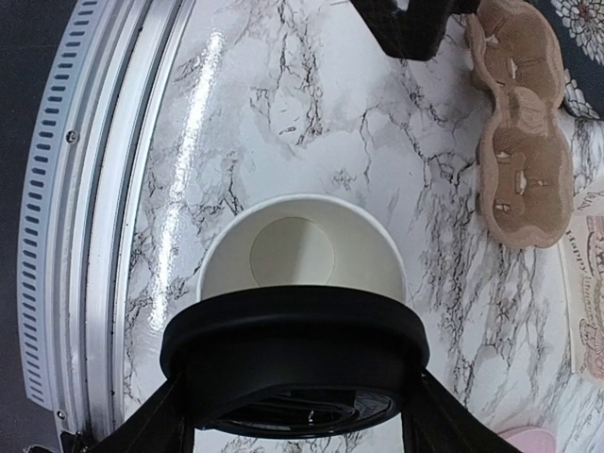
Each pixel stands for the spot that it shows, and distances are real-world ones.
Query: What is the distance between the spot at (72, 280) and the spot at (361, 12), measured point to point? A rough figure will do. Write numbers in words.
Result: twenty-eight centimetres
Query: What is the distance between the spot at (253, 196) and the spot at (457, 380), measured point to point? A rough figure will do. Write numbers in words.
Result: twenty-five centimetres
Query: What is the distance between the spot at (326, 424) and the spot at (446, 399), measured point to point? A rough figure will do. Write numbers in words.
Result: six centimetres
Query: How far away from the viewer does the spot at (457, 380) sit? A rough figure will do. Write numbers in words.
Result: twenty-five centimetres
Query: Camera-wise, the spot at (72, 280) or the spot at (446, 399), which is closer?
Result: the spot at (446, 399)
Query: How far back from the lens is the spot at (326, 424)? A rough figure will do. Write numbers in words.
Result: eleven centimetres
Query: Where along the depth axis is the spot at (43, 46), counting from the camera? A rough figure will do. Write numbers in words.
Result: twenty-one centimetres
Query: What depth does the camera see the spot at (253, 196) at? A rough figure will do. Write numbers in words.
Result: twenty-three centimetres
